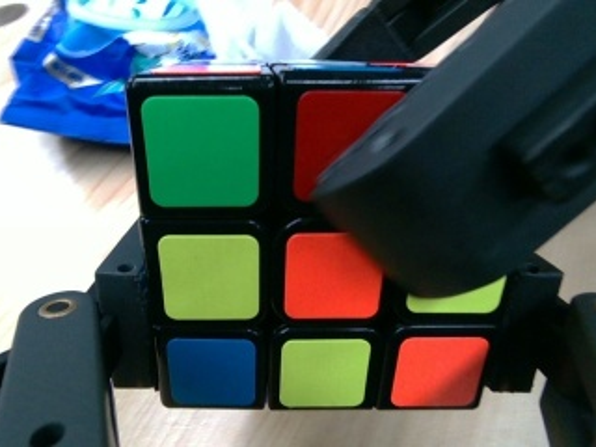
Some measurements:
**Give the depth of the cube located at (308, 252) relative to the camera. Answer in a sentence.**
The estimated depth of the cube located at (308, 252) from the camera is 68 mm.

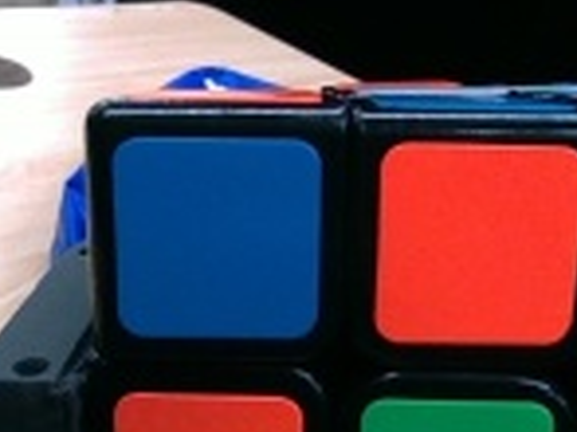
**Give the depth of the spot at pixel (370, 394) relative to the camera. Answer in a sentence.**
The estimated depth of the spot at pixel (370, 394) from the camera is 73 mm.

